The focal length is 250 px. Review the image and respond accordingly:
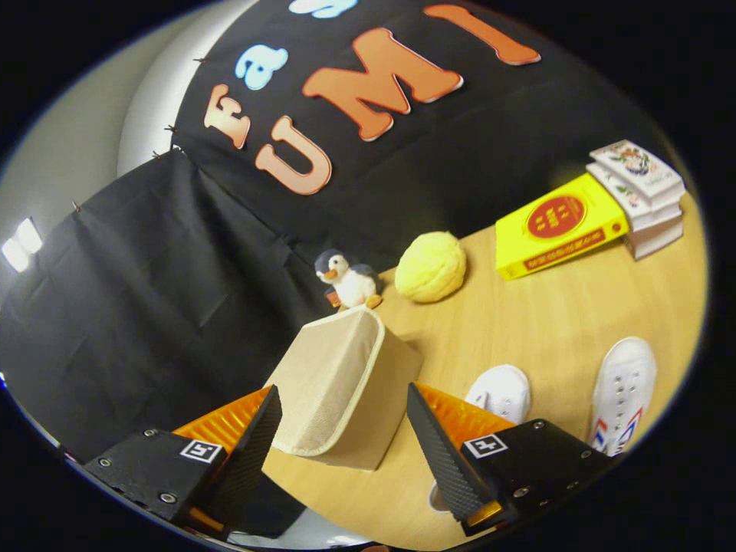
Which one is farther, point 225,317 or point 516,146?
point 225,317

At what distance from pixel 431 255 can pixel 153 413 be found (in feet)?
3.72

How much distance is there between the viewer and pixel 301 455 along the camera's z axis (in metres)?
0.20

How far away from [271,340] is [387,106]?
1064 mm

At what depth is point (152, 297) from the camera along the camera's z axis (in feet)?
2.36

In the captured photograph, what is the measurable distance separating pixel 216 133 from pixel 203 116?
0.482 ft

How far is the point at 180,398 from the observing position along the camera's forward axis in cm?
64.9

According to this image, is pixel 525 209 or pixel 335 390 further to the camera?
pixel 525 209

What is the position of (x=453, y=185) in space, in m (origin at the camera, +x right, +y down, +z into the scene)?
(0.241, -0.288, 0.631)

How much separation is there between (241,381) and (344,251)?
0.75m

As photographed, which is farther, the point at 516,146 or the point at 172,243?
the point at 172,243

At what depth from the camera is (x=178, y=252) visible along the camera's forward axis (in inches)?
33.17

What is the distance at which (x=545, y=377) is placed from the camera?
239 millimetres

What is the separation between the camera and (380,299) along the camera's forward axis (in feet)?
2.31

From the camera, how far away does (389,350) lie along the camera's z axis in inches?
14.18

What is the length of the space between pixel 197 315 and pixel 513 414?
1042mm

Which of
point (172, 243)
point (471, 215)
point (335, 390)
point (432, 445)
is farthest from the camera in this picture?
point (172, 243)

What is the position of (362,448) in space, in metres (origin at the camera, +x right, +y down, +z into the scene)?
(0.000, 0.258, 0.257)

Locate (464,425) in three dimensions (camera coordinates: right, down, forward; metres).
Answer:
(0.045, 0.074, 0.086)

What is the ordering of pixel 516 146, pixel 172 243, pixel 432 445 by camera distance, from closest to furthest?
pixel 432 445 < pixel 516 146 < pixel 172 243

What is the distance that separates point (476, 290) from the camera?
481 millimetres

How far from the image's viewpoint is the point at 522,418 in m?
0.20

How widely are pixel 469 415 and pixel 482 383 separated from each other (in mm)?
200
